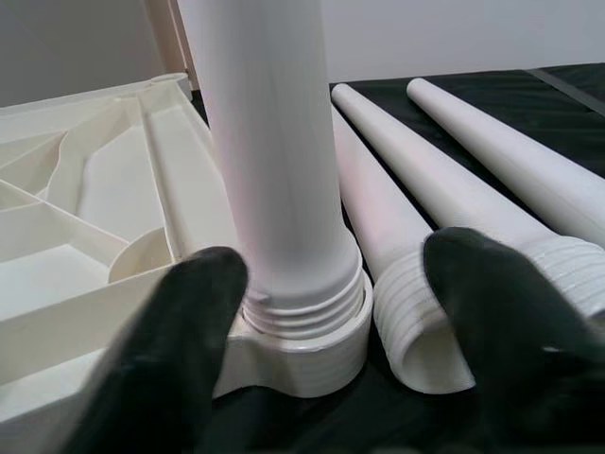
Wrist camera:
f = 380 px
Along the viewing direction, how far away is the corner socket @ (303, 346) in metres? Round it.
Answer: The corner socket @ (303, 346) sits 0.12 m from the camera.
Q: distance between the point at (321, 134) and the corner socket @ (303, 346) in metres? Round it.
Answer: The estimated distance from the corner socket @ (303, 346) to the point at (321, 134) is 0.06 m.
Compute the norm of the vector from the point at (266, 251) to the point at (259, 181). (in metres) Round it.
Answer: The point at (259, 181) lies at a distance from the point at (266, 251) of about 0.02 m.
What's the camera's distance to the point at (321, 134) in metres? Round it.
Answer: The distance between the lens and the point at (321, 134) is 0.10 m.
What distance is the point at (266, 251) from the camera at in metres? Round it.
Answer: From the lens, the point at (266, 251) is about 0.11 m away.
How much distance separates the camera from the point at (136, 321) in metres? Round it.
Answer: Relative to the camera, the point at (136, 321) sits at a depth of 0.06 m.
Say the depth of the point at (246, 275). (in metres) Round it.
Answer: The point at (246, 275) has a depth from the camera of 0.09 m.
